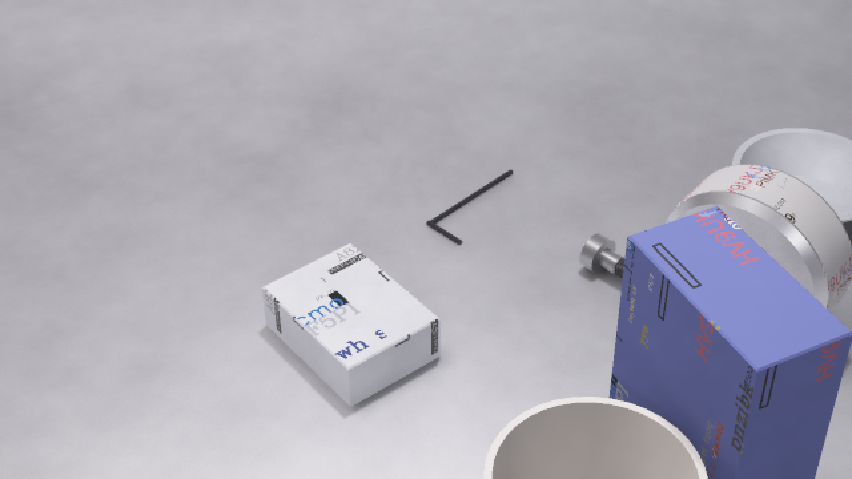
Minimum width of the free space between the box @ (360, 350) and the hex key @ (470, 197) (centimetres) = 5.7
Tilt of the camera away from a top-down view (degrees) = 50
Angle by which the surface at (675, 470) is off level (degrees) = 81
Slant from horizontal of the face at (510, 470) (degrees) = 81
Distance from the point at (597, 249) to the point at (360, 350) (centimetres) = 14.1
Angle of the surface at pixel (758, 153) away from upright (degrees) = 41
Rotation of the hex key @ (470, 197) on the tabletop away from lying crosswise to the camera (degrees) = 45
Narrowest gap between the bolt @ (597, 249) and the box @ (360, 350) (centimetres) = 9.4
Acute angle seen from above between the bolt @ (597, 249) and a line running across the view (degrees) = 46
